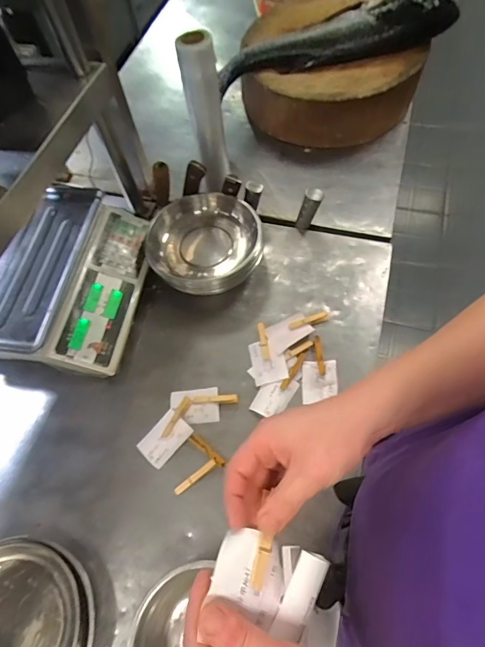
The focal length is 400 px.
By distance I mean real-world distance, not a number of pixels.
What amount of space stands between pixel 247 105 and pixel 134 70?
14.52 inches

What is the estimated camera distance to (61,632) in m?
0.518

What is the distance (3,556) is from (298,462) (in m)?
0.470

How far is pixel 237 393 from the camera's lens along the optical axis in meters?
0.654

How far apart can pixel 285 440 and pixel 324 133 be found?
0.777 m

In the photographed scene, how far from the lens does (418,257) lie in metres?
1.664

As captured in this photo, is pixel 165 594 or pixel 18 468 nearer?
pixel 165 594

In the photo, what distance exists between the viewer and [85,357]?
2.120 ft

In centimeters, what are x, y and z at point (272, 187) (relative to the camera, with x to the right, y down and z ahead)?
(6.4, -29.5, 87.1)

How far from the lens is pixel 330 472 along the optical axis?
0.984 feet

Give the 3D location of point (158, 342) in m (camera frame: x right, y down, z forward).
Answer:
(-0.148, 0.033, 0.711)

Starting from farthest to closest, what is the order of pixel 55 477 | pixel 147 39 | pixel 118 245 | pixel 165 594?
pixel 147 39 > pixel 118 245 > pixel 55 477 > pixel 165 594

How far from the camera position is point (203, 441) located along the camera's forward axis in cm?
62.0

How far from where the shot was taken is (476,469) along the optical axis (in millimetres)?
258

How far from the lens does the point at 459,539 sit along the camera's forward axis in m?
0.248

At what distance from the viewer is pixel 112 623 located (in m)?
0.521

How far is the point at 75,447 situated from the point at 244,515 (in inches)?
16.58

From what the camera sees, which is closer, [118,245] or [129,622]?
[129,622]

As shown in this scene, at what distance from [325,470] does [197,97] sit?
2.210 feet

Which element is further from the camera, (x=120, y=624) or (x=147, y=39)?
(x=147, y=39)

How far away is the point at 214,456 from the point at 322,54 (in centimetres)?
84.6

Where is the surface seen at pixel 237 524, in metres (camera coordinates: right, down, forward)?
(-0.004, 0.154, 0.308)

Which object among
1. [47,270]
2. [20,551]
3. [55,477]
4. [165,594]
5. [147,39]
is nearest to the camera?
[165,594]
